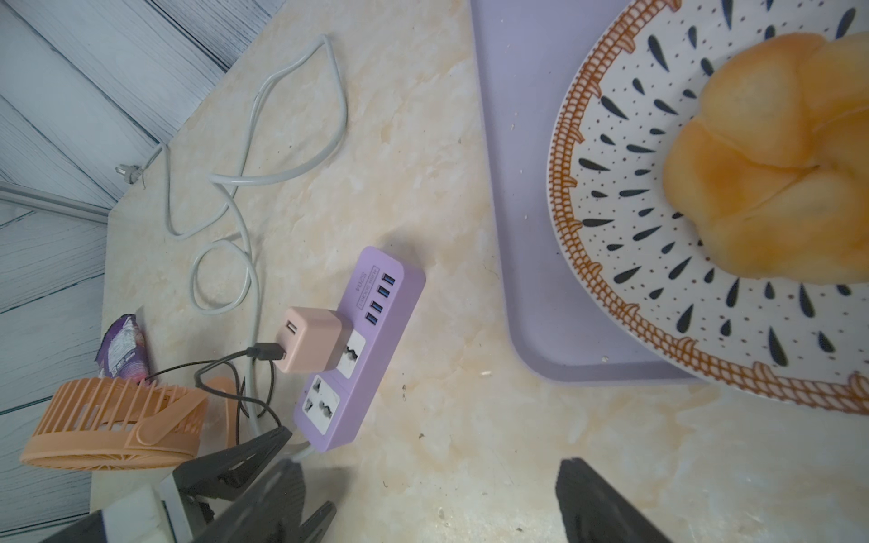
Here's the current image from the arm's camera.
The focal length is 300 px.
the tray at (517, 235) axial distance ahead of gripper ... 0.141 m
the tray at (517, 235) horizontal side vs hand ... right
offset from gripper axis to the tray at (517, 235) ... right 0.059 m / up 0.021 m
